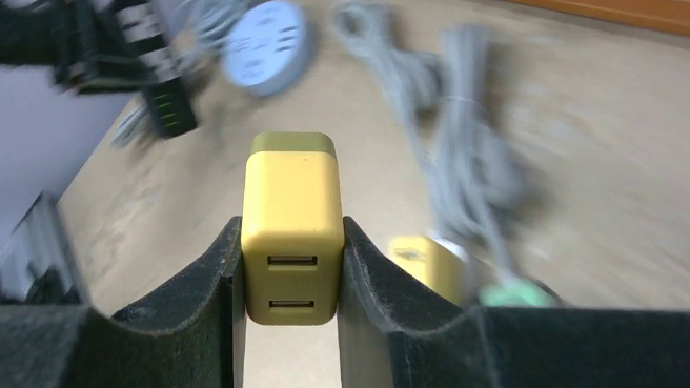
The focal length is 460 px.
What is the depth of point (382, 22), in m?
0.423
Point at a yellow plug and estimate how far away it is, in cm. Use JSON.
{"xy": [291, 220], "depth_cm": 11.2}
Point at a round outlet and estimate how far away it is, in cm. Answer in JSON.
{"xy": [269, 46], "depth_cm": 50.9}
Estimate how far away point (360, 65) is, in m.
0.460
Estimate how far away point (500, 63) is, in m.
0.365
